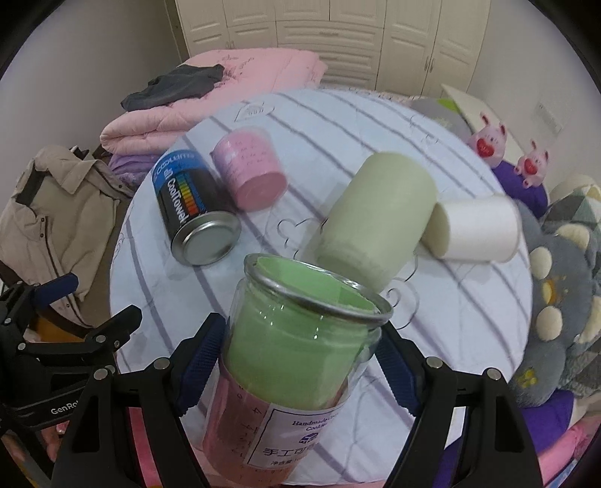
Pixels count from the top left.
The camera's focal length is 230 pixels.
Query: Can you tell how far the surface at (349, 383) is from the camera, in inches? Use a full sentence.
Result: Relative to the camera, the surface at (349, 383) sits at a depth of 3.4 inches.
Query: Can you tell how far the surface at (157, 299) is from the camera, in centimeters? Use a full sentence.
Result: From where the picture was taken, the surface at (157, 299) is about 18.9 centimeters away.
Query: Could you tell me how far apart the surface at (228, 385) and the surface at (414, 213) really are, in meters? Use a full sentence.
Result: The vector from the surface at (228, 385) to the surface at (414, 213) has a length of 0.160 meters.
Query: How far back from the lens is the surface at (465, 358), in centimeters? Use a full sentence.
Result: The surface at (465, 358) lies at roughly 15.4 centimeters from the camera.
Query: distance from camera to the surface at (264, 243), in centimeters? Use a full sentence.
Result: The surface at (264, 243) lies at roughly 21.4 centimeters from the camera.
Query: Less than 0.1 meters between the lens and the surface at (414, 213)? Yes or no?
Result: no
